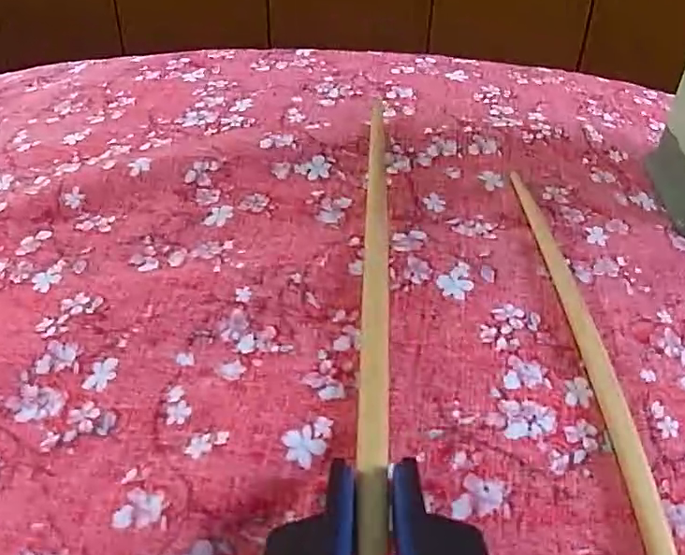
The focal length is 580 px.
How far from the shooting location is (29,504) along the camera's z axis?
11.8 cm

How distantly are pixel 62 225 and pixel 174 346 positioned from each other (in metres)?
0.078

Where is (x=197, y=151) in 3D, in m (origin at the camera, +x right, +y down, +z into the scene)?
(-0.057, -0.050, 0.220)

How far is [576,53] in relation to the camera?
1.281 meters

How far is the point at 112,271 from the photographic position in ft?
0.573

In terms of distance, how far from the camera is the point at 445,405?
5.56 inches

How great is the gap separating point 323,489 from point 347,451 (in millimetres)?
11

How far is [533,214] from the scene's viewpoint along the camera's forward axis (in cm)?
19.3

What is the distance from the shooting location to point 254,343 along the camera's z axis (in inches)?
6.11

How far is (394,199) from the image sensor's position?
0.661 feet

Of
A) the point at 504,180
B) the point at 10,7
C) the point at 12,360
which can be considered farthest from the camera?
the point at 10,7

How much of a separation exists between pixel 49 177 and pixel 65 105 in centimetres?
7.0

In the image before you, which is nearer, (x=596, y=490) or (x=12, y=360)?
(x=596, y=490)

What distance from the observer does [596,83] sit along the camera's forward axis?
0.928 feet

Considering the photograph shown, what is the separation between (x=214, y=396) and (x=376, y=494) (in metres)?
0.053

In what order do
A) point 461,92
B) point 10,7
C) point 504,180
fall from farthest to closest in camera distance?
point 10,7 > point 461,92 > point 504,180

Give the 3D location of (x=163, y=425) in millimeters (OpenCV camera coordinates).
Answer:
(-45, 36, 136)

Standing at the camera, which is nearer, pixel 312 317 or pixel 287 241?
pixel 312 317

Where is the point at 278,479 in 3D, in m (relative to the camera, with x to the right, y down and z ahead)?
(-0.015, 0.046, 0.126)

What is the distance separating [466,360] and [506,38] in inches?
52.33

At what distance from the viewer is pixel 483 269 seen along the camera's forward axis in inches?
6.99

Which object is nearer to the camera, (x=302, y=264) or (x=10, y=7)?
(x=302, y=264)

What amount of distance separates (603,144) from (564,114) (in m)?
0.026
